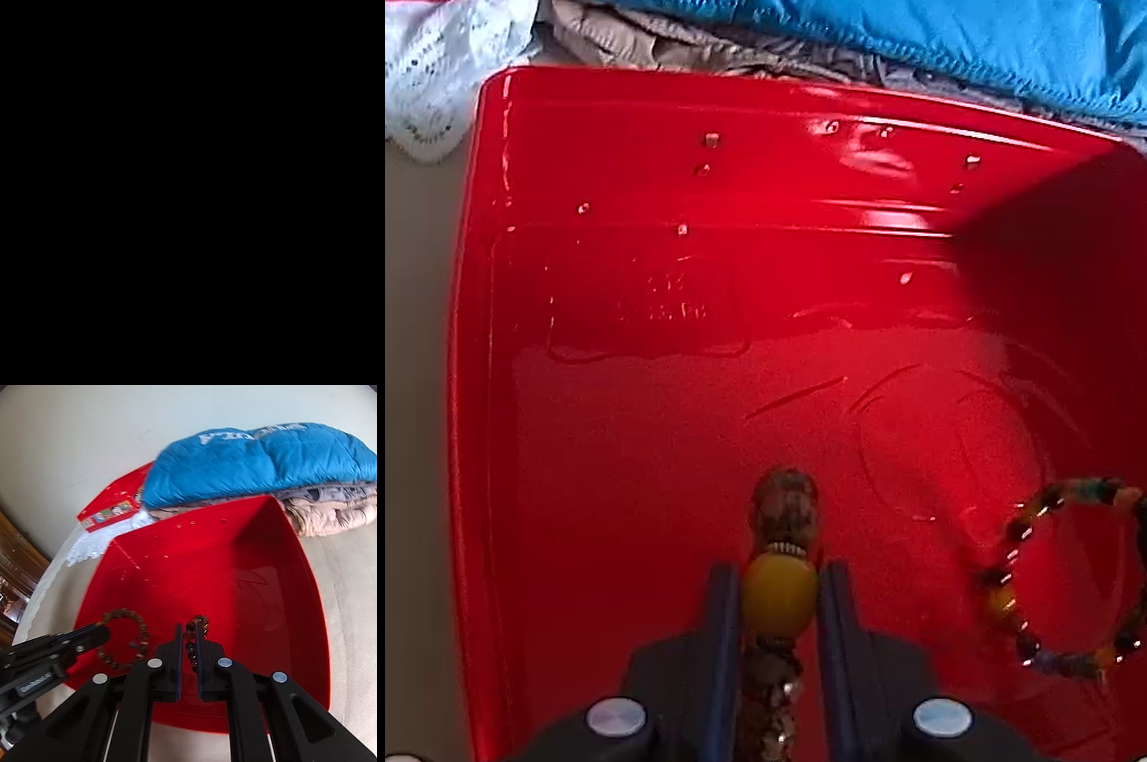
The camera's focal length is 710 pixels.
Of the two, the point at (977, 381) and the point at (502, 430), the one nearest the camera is the point at (502, 430).
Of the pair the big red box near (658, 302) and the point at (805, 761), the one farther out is the big red box near (658, 302).
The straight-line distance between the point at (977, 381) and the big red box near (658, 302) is 11.6 centimetres.
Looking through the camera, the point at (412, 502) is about 17.3 centimetres away.
